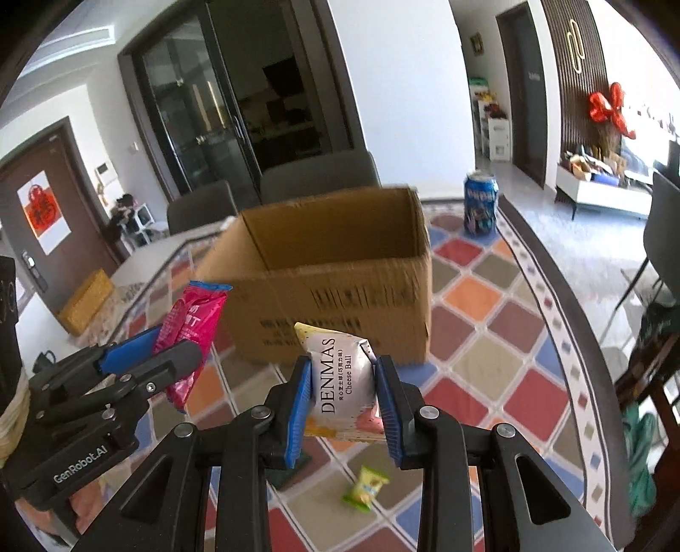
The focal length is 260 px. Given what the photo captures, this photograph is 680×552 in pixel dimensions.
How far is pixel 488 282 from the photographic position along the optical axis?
0.338 meters

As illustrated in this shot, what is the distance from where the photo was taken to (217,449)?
0.197 ft

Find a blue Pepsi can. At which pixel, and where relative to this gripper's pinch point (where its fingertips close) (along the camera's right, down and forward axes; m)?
[480, 208], offset (0.228, -0.177, 0.251)

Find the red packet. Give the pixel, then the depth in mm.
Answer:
(194,327), 128 mm

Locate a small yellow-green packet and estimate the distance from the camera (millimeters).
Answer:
[366, 491], 178 millimeters

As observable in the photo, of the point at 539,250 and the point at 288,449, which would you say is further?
the point at 539,250

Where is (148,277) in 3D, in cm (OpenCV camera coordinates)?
(-61.1, -4.8, 65.3)

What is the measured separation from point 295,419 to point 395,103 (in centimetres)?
140.4

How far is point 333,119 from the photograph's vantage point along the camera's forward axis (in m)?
1.296

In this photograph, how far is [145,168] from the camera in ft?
4.651

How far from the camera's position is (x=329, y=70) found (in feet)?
3.417

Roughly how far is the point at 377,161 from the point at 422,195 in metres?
0.831

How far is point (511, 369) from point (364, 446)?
0.177 meters

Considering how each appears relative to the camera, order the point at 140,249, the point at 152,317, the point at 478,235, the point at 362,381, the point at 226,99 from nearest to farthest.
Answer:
1. the point at 362,381
2. the point at 478,235
3. the point at 152,317
4. the point at 140,249
5. the point at 226,99

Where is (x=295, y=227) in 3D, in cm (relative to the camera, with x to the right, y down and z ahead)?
(-6.3, -8.6, 33.3)

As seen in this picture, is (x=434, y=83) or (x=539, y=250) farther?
(x=434, y=83)

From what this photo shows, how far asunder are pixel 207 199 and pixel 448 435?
1070mm

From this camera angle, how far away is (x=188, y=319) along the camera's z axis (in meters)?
0.128

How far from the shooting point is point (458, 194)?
0.567m

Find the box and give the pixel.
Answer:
[336,263]

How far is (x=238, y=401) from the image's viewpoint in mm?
289
